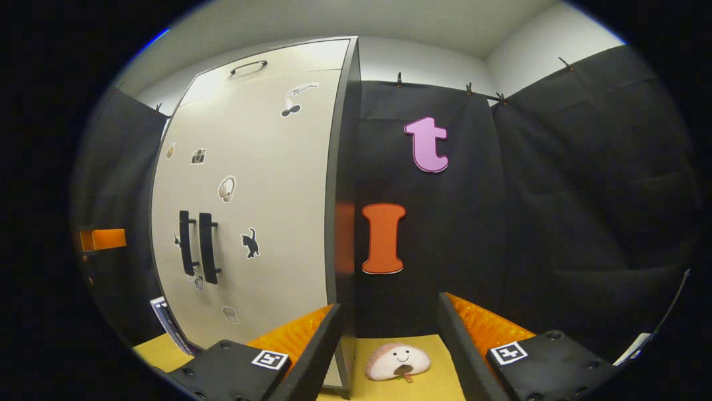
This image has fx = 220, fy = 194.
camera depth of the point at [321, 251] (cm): 35.3
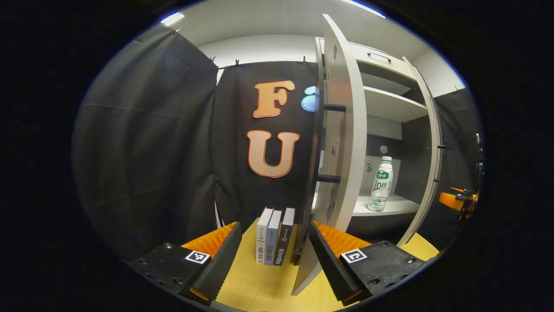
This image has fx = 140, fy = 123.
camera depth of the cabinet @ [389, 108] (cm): 41.8
